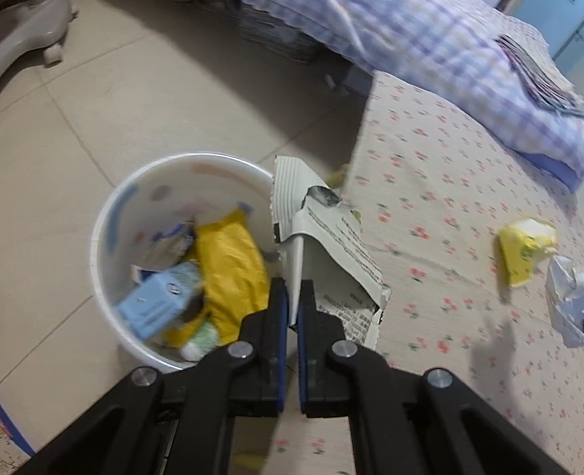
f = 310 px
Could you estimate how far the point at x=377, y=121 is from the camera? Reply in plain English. The point at x=377, y=121 sits about 34.6 cm away.
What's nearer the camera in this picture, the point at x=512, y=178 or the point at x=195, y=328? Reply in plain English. The point at x=195, y=328 is closer.
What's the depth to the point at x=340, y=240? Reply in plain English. Looks like 12.9 cm.
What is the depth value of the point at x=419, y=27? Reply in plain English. I'd say 43.0 cm.
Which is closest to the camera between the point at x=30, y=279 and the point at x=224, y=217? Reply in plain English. The closer one is the point at x=224, y=217.
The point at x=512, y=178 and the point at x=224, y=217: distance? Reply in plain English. I'd say 43.2 cm.
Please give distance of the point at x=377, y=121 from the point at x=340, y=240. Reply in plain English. Roughly 27.2 cm in a straight line.
